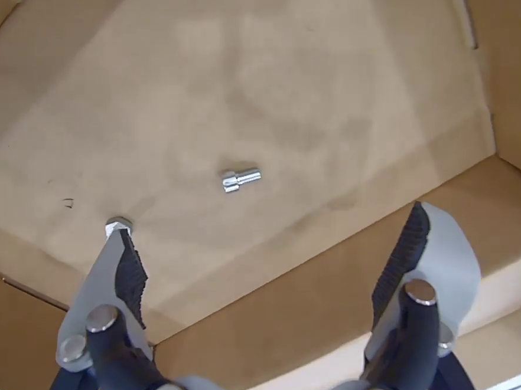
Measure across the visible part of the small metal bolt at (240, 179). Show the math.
Physical size ~ 2.2 cm
Opposite edges: (222, 183), (261, 176)
Size in the image = sqrt((261 - 222)**2 + (183 - 176)**2) = 40 px
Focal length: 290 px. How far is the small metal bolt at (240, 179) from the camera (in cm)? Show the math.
Distance = focal length * physical size / size in the image = 290 * 2.2 / 40 = 15.9 cm
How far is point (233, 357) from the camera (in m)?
0.206
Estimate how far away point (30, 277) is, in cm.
18.7
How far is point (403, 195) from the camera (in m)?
0.187
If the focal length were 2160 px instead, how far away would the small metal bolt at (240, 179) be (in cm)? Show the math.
Distance = focal length * physical size / size in the image = 2160 * 2.2 / 40 = 118.8 cm
